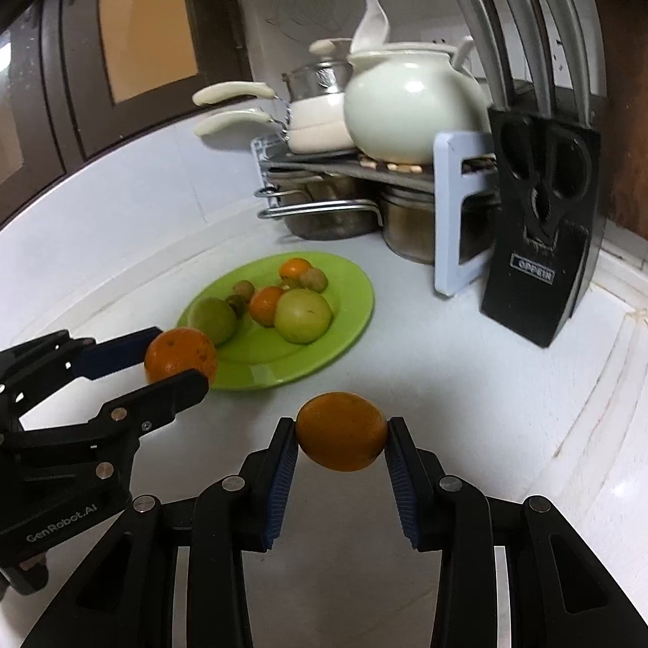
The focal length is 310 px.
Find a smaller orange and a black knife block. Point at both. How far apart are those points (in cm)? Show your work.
Smaller orange: at (262, 304), depth ≈ 28.9 cm
Black knife block: at (537, 284), depth ≈ 21.9 cm
Difference in the image plane ≈ 24.1 cm
Depth difference = 28.9 - 21.9 = 7.0 cm
Straight-line distance = sqrt(difference in the image plane^2 + depth difference^2) = sqrt(24.1^2 + 7.0^2) = 25.1 cm
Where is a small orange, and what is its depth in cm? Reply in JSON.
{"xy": [174, 352], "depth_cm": 13.4}
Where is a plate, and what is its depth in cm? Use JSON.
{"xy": [257, 358], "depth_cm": 27.8}
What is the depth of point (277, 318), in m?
0.263
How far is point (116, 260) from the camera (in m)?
0.422
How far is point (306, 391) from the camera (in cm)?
24.9
